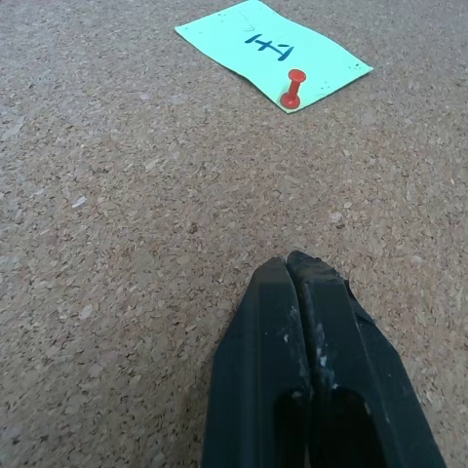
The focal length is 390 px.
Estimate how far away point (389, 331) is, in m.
0.099
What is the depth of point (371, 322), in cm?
7.7
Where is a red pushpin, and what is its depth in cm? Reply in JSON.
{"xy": [292, 88], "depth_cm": 14.4}
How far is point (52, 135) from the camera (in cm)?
12.9
